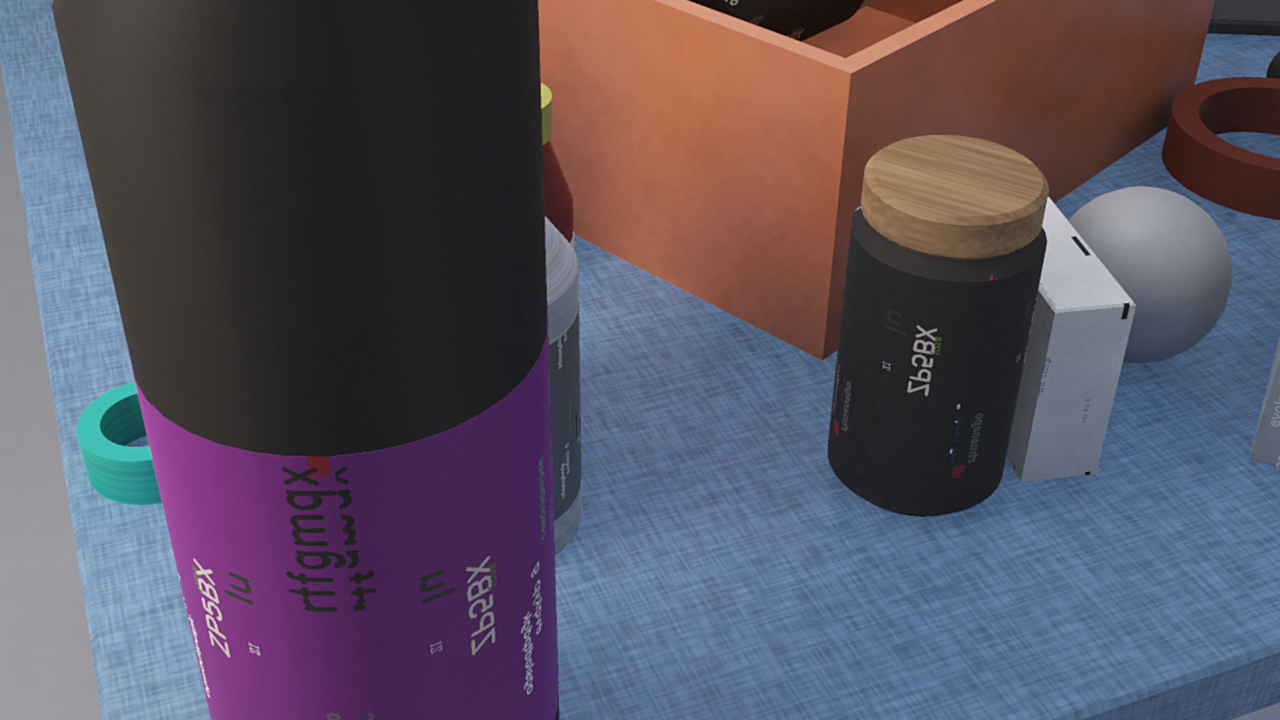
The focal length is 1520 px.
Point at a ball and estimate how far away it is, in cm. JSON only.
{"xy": [1160, 266], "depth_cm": 54.4}
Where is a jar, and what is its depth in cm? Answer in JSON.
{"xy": [936, 322], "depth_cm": 46.2}
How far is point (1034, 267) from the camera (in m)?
0.462
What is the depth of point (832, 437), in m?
0.520
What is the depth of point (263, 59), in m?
0.246
